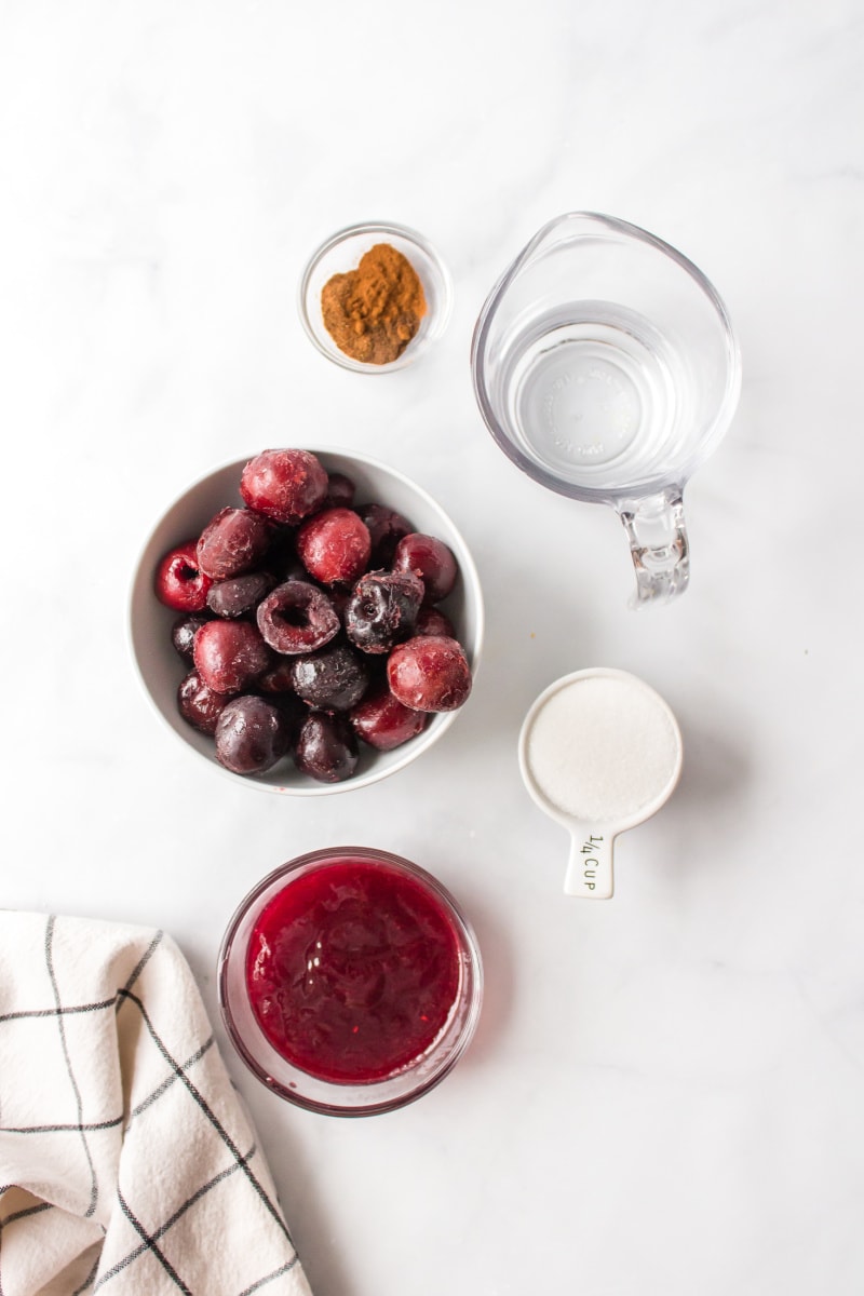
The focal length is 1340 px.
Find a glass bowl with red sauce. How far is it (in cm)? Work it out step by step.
Pixel: (349, 981)
Edge pixels: (328, 849), (372, 1114)
Apparent size = √((372 − 328)² + (1114 − 849)²) = 269 px
True size ≈ 10.3 cm
Distance = focal length × true size ÷ apparent size = 1340 × 10.3 ÷ 269 = 51.3 cm
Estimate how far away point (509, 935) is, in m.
0.545
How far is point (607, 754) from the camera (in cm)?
52.1
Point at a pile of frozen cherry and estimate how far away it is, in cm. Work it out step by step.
Pixel: (311, 623)
Edge pixels: (248, 462), (355, 766)
Apparent size = √((355 − 248)² + (766 − 462)²) = 322 px
True size ≈ 11.4 cm
Distance = focal length × true size ÷ apparent size = 1340 × 11.4 ÷ 322 = 47.4 cm
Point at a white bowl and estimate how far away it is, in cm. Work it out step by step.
Pixel: (174, 666)
Edge pixels: (132, 648), (474, 572)
Apparent size = √((474 − 132)² + (648 − 572)²) = 350 px
True size ≈ 13.0 cm
Distance = focal length × true size ÷ apparent size = 1340 × 13.0 ÷ 350 = 49.8 cm
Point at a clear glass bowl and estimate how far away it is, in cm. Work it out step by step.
Pixel: (306, 1080)
Edge pixels: (223, 945), (463, 1049)
Apparent size = √((463 − 223)² + (1049 − 945)²) = 262 px
True size ≈ 10.2 cm
Distance = focal length × true size ÷ apparent size = 1340 × 10.2 ÷ 262 = 52.2 cm
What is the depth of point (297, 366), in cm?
54.8
